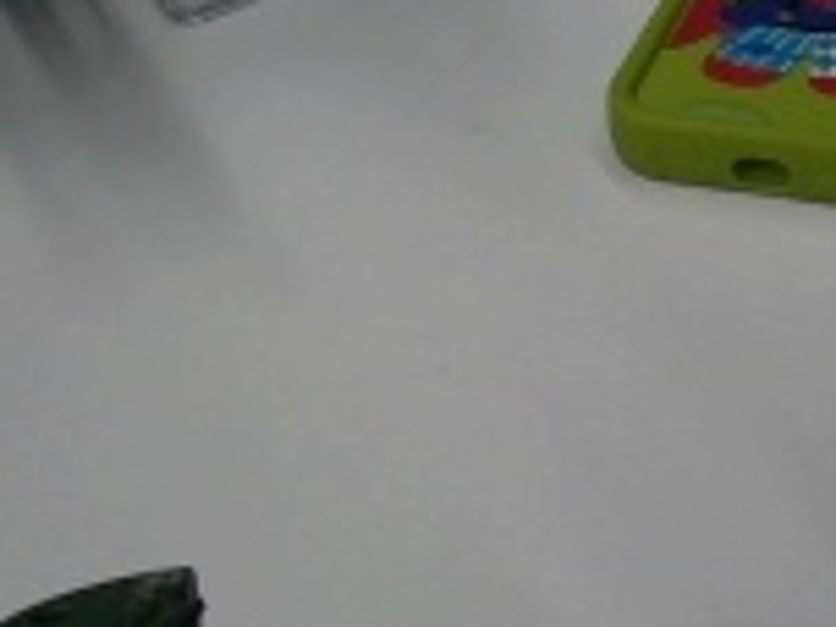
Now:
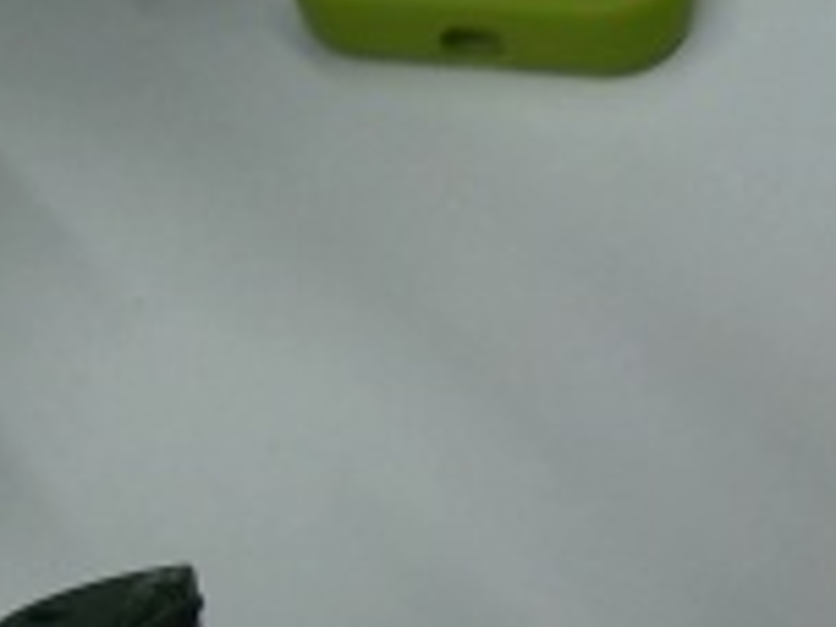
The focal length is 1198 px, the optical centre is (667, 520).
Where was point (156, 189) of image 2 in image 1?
[468, 274]
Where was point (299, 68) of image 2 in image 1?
[600, 182]
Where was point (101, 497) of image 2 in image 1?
[390, 528]
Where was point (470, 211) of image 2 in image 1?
[742, 316]
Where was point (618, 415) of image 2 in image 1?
out of view
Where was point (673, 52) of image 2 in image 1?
out of view
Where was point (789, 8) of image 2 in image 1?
out of view
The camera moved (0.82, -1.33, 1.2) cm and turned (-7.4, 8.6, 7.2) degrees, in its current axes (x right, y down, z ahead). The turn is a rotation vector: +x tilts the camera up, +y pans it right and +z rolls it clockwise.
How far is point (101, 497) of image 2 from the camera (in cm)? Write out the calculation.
In image 1: (390, 528)
Lens distortion: small
Corrected for the turn = (390, 528) rotated by (7.4, -8.6, -7.2) degrees = (184, 418)
Disparity in x = 184 - 101 = 83 px
Pixels from centre = 184 - 667 = -483 px
Depth = (focal length * move right - pixels from centre * move ahead) / disparity = (1198 * 0.82 - (-483) * 1.2) / 83 = (982.36 - (-579.6)) / 83 = 1561.96 / 83 = 18.8 cm
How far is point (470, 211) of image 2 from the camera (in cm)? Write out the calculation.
In image 1: (742, 316)
Lens distortion: small
Corrected for the turn = (742, 316) rotated by (7.4, -8.6, -7.2) degrees = (524, 155)
Disparity in y = 155 - 211 = -56 px
Pixels from centre = 155 - 520 = -365 px
Depth = (focal length * move down - pixels from centre * move ahead) / disparity = (1198 * (-1.33) - (-365) * 1.2) / (-56) = (-1593.34 - (-438)) / (-56) = -1155.34 / (-56) = 20.6 cm
